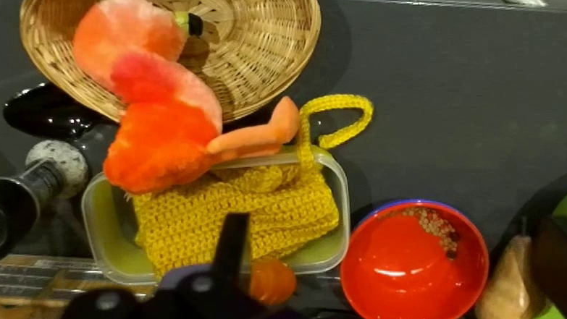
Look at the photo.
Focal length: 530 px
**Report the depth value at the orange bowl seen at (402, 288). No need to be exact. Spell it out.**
five hundred forty-four millimetres

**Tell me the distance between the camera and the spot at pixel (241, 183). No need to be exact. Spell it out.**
four hundred seventy-eight millimetres

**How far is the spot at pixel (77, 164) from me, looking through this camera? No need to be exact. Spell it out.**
four hundred ninety-six millimetres

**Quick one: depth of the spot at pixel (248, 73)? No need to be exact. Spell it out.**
four hundred seventy-nine millimetres

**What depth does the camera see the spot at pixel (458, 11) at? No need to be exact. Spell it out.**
four hundred seventy-two millimetres

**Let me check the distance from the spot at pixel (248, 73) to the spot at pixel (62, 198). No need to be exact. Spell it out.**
two hundred thirty-two millimetres

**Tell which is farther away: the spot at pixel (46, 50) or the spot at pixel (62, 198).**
the spot at pixel (62, 198)

